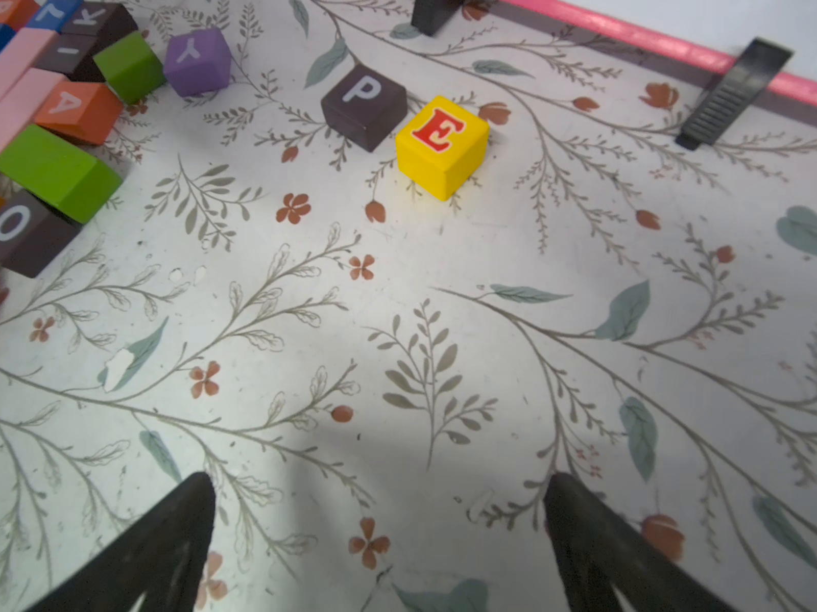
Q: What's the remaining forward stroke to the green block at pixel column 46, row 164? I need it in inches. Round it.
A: The along-axis distance from the fingertips to the green block at pixel column 46, row 164 works out to 5 inches.
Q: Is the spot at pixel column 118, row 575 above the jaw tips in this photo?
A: No.
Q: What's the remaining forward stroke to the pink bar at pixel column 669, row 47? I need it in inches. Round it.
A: The along-axis distance from the fingertips to the pink bar at pixel column 669, row 47 works out to 4 inches.
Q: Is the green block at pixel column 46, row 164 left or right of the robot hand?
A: The side of the gripper that the green block at pixel column 46, row 164 is on is the left.
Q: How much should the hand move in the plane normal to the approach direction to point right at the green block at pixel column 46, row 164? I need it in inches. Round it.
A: Aligning the claw with the green block at pixel column 46, row 164 in the end effector's frame takes 7 inches to the left and 3 inches up.
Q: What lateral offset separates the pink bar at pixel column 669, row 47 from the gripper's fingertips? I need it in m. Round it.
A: In the left-right direction, the pink bar at pixel column 669, row 47 is displaced from the claw by 0.12 meters to the right.
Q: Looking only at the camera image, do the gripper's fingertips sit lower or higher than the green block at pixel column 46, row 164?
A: The gripper's fingertips are lower in the camera image.
